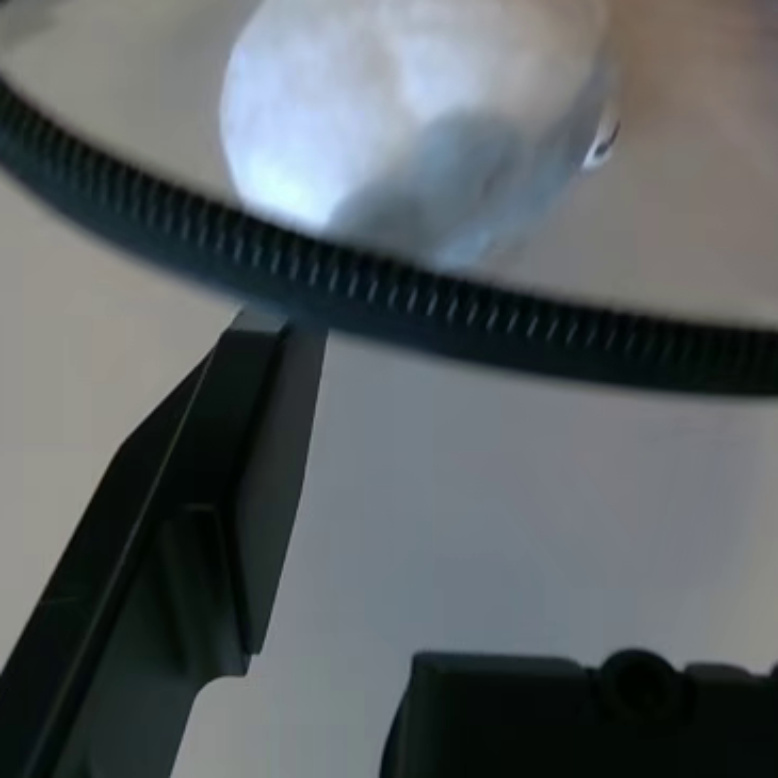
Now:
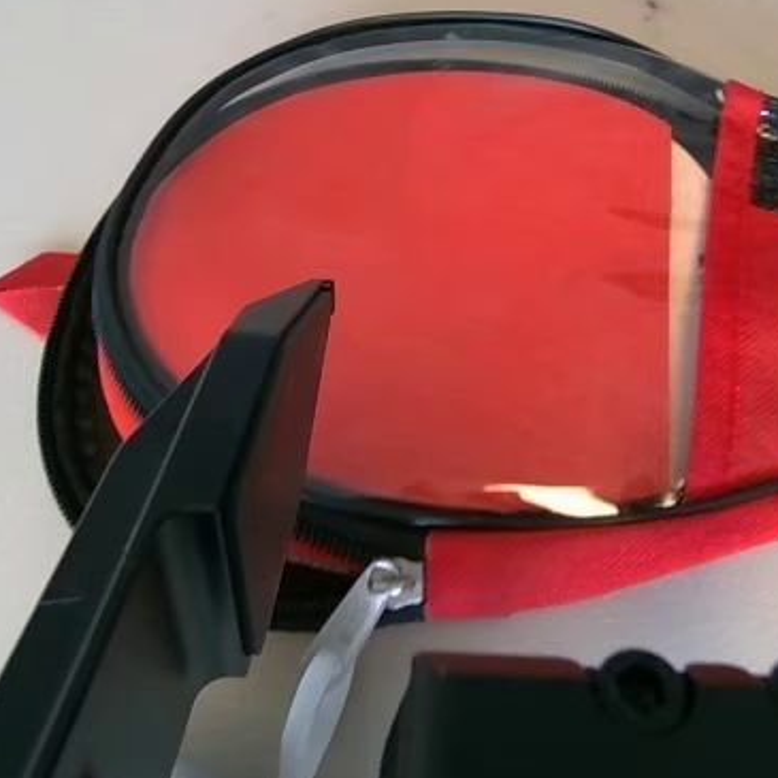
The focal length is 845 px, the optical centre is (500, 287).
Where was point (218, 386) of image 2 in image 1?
on the gripper
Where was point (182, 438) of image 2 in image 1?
on the gripper
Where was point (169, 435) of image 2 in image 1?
on the gripper
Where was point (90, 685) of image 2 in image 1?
on the gripper
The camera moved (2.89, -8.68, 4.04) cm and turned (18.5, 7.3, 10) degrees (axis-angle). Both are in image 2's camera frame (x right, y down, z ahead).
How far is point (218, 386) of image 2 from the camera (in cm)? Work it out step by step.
Same point in image 1: it moves with the camera, so can't triangulate
Estimated depth ≈ 9.4 cm
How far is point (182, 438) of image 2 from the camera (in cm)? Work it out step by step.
Same point in image 1: it moves with the camera, so can't triangulate
Estimated depth ≈ 8.6 cm
